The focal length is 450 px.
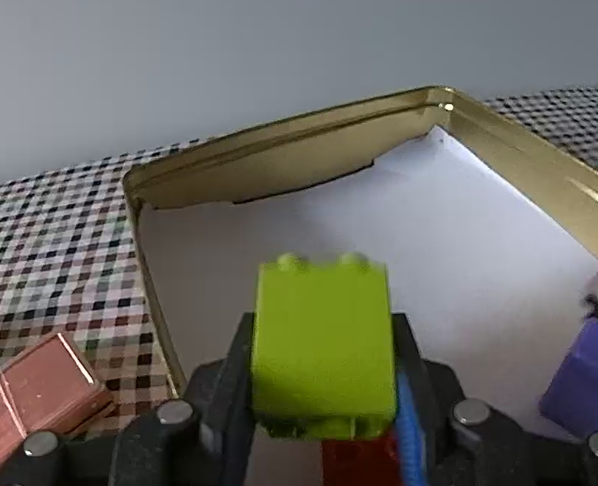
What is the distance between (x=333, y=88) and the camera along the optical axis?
38.1 centimetres

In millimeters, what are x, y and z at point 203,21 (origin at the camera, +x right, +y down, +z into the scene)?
(-78, -174, 325)

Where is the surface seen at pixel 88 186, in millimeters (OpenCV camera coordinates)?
(-174, -43, 343)

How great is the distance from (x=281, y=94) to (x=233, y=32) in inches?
2.78

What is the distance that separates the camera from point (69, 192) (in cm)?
33.9

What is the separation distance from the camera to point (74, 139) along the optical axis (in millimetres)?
366

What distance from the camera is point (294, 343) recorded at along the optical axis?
0.10 metres

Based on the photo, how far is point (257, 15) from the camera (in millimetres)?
330

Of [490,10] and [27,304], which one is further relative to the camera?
[490,10]

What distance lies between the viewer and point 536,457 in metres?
0.07

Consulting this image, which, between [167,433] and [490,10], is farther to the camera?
[490,10]

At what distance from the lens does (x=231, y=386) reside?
9.2 centimetres

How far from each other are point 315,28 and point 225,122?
11.3 cm

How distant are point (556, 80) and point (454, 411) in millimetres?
467

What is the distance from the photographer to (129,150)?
1.253 feet

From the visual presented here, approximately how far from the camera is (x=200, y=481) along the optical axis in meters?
0.07

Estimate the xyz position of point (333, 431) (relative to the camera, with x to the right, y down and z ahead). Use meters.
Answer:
(0.008, 0.044, 0.099)

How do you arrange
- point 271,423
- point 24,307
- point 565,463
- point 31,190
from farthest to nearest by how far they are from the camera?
point 31,190, point 24,307, point 271,423, point 565,463

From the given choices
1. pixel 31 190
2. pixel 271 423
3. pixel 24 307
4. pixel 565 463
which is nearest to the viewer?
pixel 565 463

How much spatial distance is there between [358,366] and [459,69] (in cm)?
37.1

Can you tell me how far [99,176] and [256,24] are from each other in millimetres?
181

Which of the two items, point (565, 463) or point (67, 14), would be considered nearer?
point (565, 463)

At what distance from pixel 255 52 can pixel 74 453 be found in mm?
339
